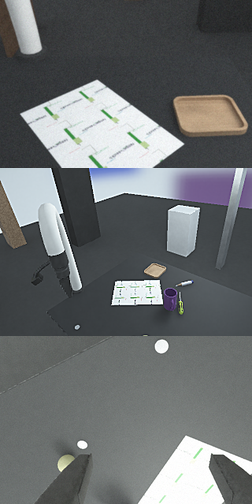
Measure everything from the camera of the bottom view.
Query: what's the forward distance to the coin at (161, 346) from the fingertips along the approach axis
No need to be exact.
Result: approximately 0.26 m
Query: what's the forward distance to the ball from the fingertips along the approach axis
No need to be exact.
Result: approximately 0.25 m
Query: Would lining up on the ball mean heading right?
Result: nope
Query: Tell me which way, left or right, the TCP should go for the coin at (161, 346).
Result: right
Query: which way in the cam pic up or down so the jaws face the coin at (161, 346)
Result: up
